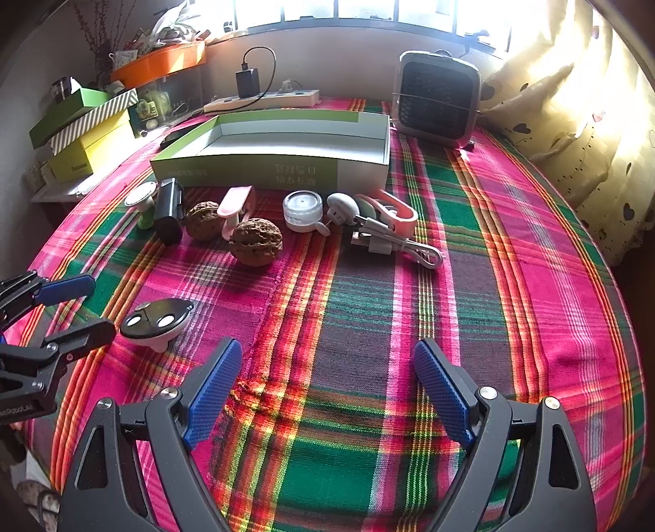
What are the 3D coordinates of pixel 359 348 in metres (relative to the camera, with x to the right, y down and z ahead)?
(0.017, 0.037, 0.122)

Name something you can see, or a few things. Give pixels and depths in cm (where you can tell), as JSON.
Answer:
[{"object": "orange tray", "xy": [160, 61]}, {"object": "black charger", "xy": [247, 83], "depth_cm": 40.9}, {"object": "grey fan heater", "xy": [436, 98], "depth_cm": 24.4}, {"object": "shallow green-and-white box", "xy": [270, 156], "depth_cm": 18.4}, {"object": "curtain", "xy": [573, 123]}, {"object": "white cable", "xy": [396, 242]}]

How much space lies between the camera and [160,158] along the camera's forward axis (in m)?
0.215

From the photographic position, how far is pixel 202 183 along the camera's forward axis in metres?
0.220

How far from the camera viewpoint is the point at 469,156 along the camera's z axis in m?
0.283

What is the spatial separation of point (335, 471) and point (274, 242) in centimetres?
12.5

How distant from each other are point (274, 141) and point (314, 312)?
9.74 inches

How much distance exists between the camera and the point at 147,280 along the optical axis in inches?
5.85

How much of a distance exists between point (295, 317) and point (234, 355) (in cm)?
4.0

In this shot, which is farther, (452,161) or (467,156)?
(467,156)

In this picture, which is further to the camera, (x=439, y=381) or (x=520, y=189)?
(x=520, y=189)

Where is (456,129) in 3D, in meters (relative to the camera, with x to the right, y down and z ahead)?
(0.173, -0.191, 0.260)

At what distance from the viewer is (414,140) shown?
0.979ft

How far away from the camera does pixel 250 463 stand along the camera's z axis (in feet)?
0.277

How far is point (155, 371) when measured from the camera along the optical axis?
109 millimetres

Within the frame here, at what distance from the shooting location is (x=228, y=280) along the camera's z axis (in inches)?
5.88

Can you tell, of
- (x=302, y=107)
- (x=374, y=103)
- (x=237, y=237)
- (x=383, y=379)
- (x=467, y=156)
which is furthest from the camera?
(x=374, y=103)

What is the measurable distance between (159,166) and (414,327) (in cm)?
27.7
